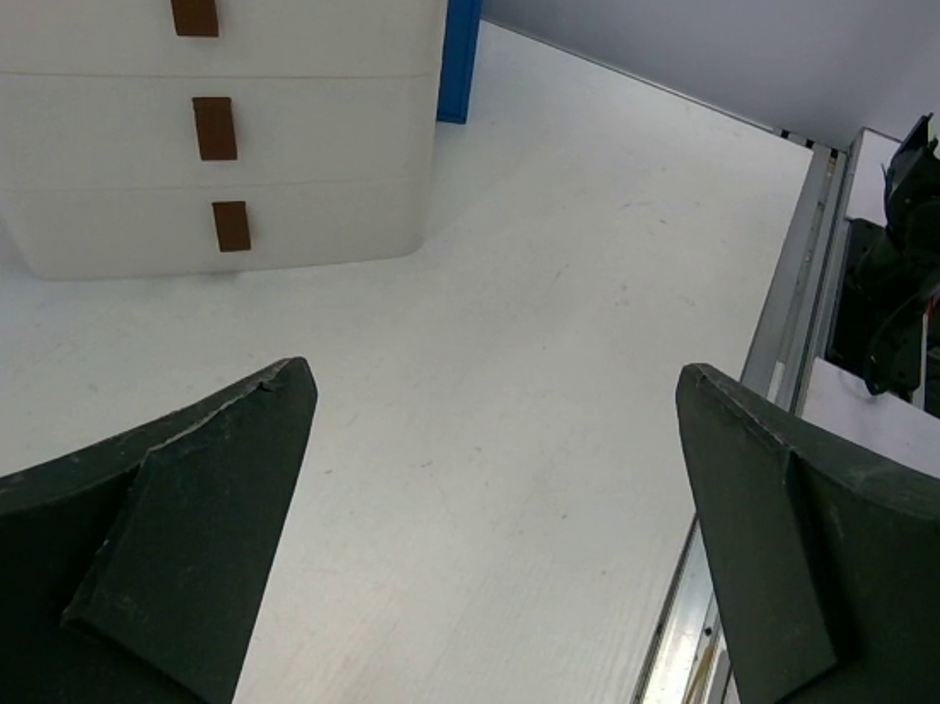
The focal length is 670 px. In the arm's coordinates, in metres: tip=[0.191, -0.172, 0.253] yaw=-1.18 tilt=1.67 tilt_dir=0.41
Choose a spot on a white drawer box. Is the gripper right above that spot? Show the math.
White drawer box: pixel (57, 132)
Spot straight below the gripper: (426, 687)
Gap right in the image ≈ -0.236 m
Gap up in the image ≈ 0.228 m
Image right, in the arm's axes = (cos(yaw), sin(yaw)) = (cos(-1.18), sin(-1.18)) = (0.381, -0.925)
Image up, in the arm's axes = (-sin(yaw), cos(yaw)) = (0.925, 0.381)
Move = gap right × image right + gap up × image up = -0.236 × (0.381, -0.925) + 0.228 × (0.925, 0.381) = (0.121, 0.305) m
New position = tip + move = (0.191, -0.172) + (0.121, 0.305) = (0.312, 0.133) m
Distance to move = √(0.121² + 0.305²) = 0.328 m
Lined up (within 0.02 m)? 0.328 ≥ 0.02, so no
